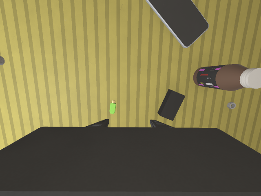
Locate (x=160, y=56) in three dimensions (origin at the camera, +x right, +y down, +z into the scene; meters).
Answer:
(0.072, -0.101, 0.289)

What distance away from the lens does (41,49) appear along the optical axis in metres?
0.28

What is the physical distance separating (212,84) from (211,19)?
6.37 inches

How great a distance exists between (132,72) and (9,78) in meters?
0.30

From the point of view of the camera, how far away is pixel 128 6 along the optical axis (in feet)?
0.87

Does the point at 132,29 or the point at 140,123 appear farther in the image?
the point at 140,123

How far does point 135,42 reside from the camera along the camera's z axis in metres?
0.28

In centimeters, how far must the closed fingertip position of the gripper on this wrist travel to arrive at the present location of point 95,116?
18.0

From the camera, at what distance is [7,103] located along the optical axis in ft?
0.98

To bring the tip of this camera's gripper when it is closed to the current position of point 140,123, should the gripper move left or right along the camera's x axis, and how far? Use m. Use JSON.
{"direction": "right", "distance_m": 0.028}

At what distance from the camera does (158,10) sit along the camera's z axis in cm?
26.2

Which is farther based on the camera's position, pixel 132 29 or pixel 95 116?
pixel 95 116

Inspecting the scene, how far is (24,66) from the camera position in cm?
28.4

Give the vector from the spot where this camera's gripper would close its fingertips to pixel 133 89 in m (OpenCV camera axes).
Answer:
(0.010, -0.052, 0.143)

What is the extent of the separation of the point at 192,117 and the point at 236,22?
0.25m

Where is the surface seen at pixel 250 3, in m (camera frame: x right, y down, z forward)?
(0.276, -0.217, 0.272)

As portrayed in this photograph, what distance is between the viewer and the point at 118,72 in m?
0.29

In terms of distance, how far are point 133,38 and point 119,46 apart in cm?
3.8

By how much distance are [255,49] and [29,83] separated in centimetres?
56.3

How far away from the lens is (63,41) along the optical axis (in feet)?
0.91

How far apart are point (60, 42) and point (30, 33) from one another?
69 mm

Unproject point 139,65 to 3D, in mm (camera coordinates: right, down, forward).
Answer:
(22, -80, 292)

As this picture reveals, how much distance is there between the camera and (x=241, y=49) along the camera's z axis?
0.29m
